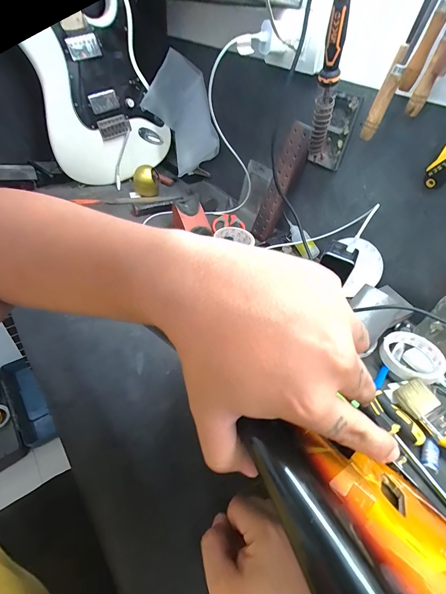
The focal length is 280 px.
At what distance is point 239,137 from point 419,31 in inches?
16.72

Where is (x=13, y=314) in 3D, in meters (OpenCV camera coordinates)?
(-0.337, 0.028, 0.457)

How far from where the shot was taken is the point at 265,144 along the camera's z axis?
79.7 cm

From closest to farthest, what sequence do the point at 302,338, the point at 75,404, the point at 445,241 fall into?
the point at 302,338, the point at 75,404, the point at 445,241

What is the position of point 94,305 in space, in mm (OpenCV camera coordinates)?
(-92, 6, 204)

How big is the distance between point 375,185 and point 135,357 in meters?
0.52

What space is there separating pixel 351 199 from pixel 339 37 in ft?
0.83

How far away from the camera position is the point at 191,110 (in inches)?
31.29

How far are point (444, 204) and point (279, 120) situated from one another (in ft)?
1.59

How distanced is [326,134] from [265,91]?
23.1cm

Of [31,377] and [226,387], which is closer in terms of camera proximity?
[226,387]

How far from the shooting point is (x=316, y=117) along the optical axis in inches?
19.03

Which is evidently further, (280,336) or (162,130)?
(162,130)

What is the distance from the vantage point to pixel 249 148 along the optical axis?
78.6cm

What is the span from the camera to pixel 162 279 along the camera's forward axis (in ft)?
0.54

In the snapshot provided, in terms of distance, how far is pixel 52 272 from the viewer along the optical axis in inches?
7.88

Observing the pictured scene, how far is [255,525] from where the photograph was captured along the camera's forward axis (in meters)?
0.25

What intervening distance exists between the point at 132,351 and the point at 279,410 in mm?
350

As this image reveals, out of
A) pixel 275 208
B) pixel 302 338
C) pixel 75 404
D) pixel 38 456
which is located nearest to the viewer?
pixel 302 338

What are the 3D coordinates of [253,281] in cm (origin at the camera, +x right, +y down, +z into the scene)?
(1.6, -0.9, 15.5)

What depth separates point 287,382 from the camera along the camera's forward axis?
0.14 m

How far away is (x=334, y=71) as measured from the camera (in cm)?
42.1
